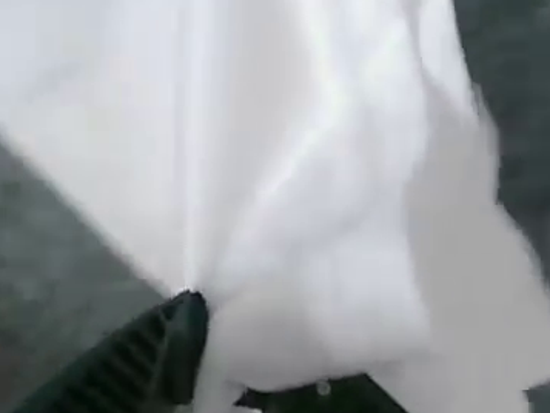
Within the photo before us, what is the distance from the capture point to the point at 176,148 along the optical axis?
180 millimetres

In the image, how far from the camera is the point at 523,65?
0.509ft

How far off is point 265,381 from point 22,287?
12.6cm

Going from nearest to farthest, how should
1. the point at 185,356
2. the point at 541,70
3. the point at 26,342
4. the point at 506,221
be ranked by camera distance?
the point at 185,356 < the point at 541,70 < the point at 506,221 < the point at 26,342

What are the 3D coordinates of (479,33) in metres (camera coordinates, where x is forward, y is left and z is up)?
(0.152, -0.045, 0.038)

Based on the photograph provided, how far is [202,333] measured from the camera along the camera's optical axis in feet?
0.405

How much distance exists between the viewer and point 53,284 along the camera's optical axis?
21.4 centimetres

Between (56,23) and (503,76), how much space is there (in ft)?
0.347

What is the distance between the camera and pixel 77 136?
18.4cm

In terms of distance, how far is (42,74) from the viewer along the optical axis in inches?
6.92

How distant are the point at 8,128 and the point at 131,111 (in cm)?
3.6

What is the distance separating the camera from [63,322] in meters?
0.222

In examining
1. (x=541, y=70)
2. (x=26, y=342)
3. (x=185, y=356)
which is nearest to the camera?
(x=185, y=356)

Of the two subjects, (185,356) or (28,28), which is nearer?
(185,356)

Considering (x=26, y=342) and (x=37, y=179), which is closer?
(x=37, y=179)

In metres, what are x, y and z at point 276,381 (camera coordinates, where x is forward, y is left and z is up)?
(0.118, 0.000, -0.030)

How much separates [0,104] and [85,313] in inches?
2.81

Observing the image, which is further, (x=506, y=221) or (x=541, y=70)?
(x=506, y=221)

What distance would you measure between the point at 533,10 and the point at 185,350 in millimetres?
102

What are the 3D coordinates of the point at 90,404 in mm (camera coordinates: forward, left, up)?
(98, 26, -28)

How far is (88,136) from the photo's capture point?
18.3 cm

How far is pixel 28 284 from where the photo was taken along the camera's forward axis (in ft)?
0.709

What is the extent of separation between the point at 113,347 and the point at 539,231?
11.5cm
